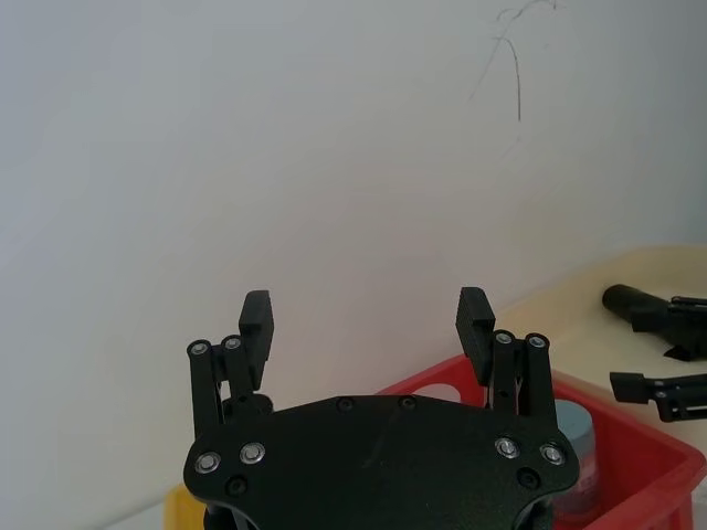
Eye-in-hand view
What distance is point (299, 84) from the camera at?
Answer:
I'd say 39.8 centimetres.
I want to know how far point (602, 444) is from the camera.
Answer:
Estimated at 32.4 centimetres.
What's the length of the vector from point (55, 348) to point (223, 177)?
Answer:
Straight line: 21.6 centimetres.
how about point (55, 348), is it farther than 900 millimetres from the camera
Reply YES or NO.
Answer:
NO
